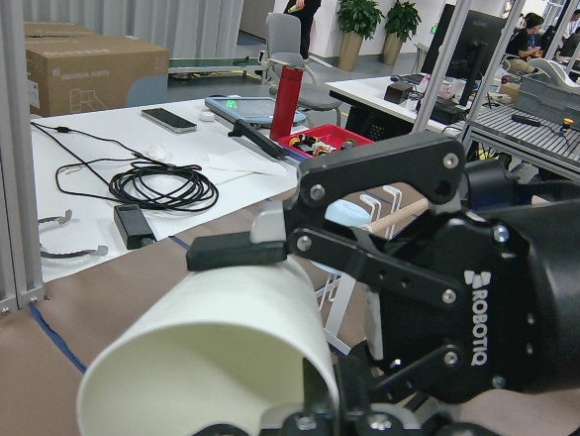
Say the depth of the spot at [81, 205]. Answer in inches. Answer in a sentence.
In this image, the depth of the spot at [81, 205] is roughly 35.5 inches.
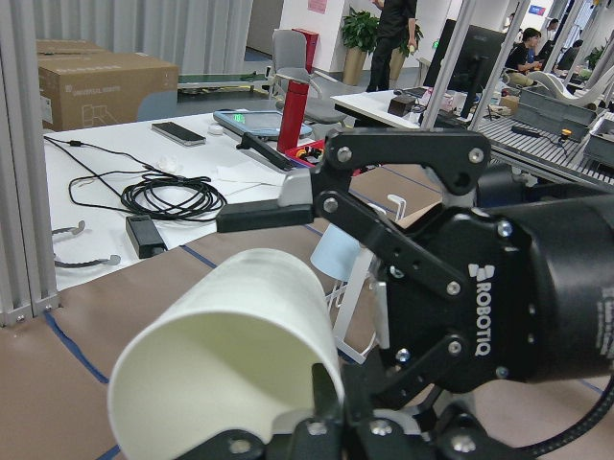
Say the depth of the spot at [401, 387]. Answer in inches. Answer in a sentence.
In this image, the depth of the spot at [401, 387] is roughly 7.2 inches.
